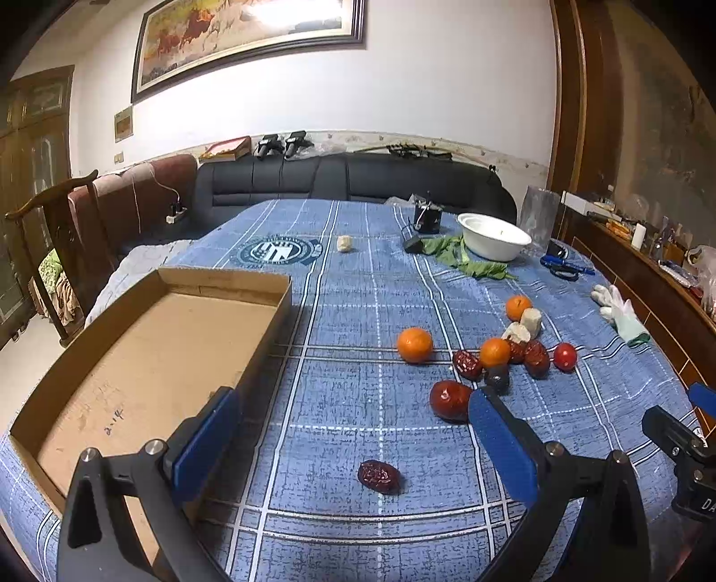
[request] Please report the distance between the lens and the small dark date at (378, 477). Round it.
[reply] 0.14 m
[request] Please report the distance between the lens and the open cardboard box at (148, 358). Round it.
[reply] 0.21 m
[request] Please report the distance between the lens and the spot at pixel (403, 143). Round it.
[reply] 1.29 m
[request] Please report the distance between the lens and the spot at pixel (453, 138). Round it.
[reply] 1.23 m
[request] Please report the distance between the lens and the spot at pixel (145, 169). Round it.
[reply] 1.06 m
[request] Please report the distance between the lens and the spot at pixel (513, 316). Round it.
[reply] 0.29 m
